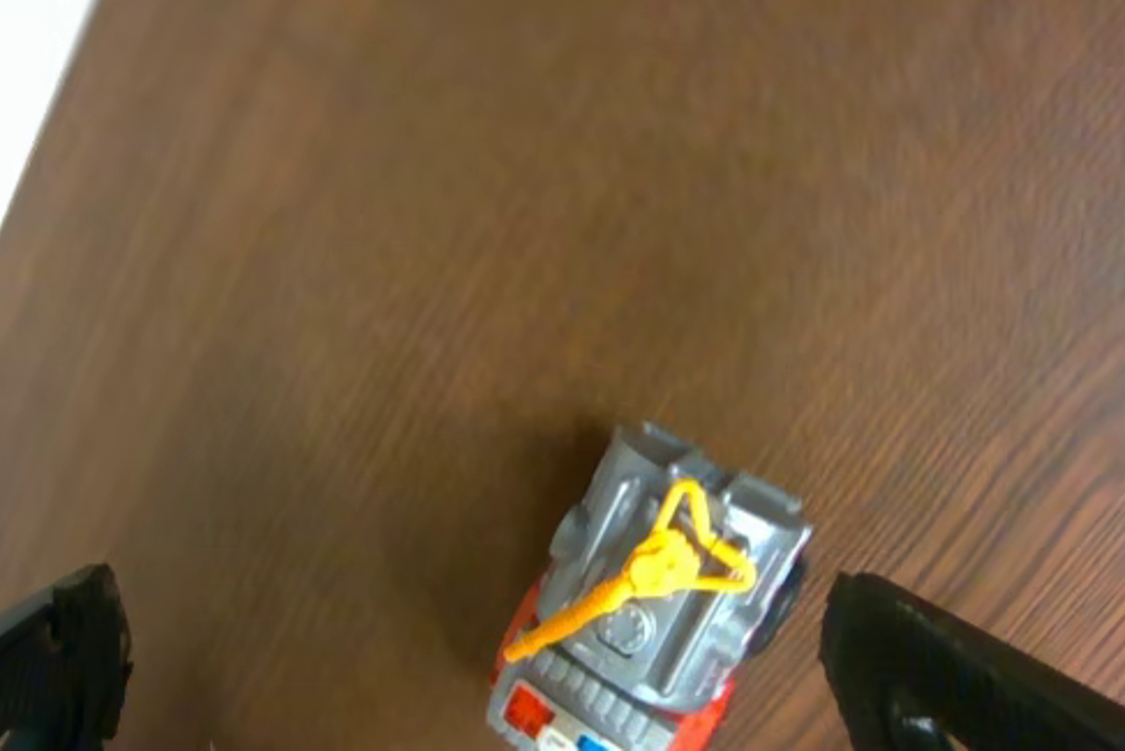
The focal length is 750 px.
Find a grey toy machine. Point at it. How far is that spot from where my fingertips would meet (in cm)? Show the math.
Where the fingertips would meet: pixel (481, 607), depth ≈ 9.5 cm
Grey toy machine: pixel (620, 689), depth ≈ 17.1 cm
Forward = object depth − fingertip depth = 17.1 − 9.5 = 7.6 cm
Right of the fingertips ≈ 3.2 cm
Down from the fingertips ≈ 4.7 cm
Total distance = √(forward² + right² + down²) = √(7.6² + 3.2² + 4.7²) = 9.5 cm
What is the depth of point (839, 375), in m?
0.22
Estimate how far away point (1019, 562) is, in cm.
19.6
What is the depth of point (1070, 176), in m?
0.20
